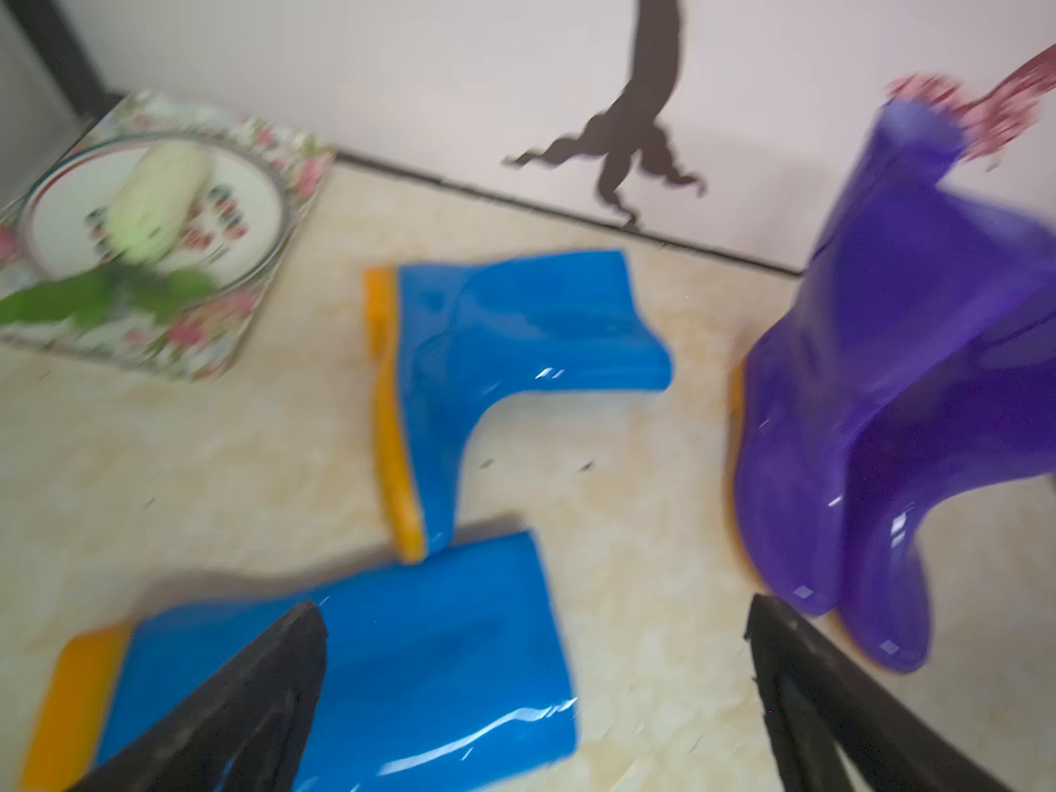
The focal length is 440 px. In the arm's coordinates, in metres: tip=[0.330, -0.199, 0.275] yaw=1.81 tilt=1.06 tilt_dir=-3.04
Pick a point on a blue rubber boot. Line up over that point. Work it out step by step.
Blue rubber boot: at (479, 334)
Where the gripper would land: (446, 667)
Gap right in the image ≈ 0.005 m
Gap up in the image ≈ 0.237 m
Image right, in the arm's axes = (cos(yaw), sin(yaw)) = (cos(1.81), sin(1.81)) = (-0.237, 0.972)
Image up, in the arm's axes = (-sin(yaw), cos(yaw)) = (-0.972, -0.237)
Move = gap right * image right + gap up * image up = 0.005 * (-0.237, 0.972) + 0.237 * (-0.972, -0.237) = (-0.232, -0.051) m
New position = tip + move = (0.330, -0.199) + (-0.232, -0.051) = (0.098, -0.250) m
Length of the move = sqrt((-0.232)^2 + (-0.051)^2) = 0.238 m
Lined up before moving (within 0.02 m)? 0.238 >= 0.02, so no
